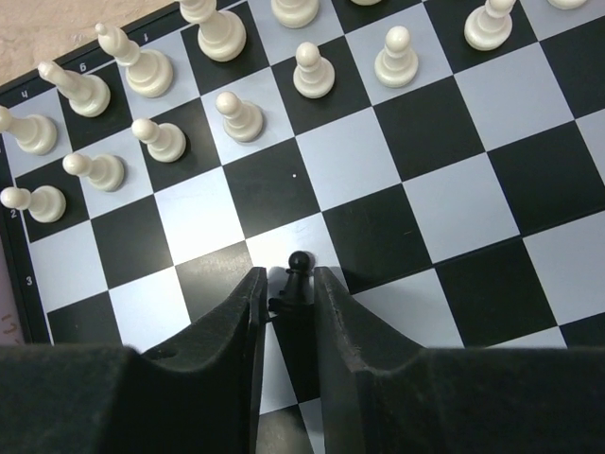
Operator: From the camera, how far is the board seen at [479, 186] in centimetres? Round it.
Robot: 15
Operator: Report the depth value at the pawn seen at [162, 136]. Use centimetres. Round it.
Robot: 16
